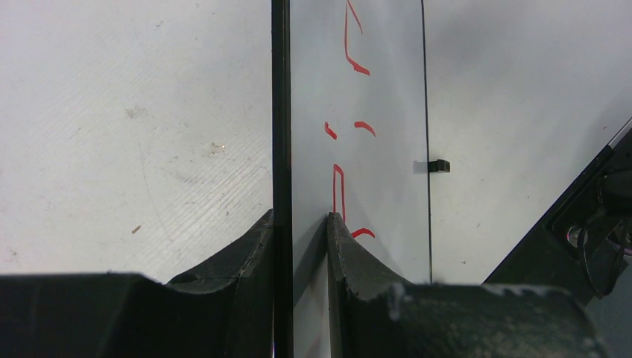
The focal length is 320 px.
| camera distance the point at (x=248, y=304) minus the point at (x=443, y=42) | -32 centimeters. |
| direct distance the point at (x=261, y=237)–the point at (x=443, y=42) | 39 centimeters. |
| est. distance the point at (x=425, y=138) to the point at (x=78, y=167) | 40 centimeters. |
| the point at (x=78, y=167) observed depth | 34 centimeters. |
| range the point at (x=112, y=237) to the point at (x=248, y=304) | 34 centimeters. |
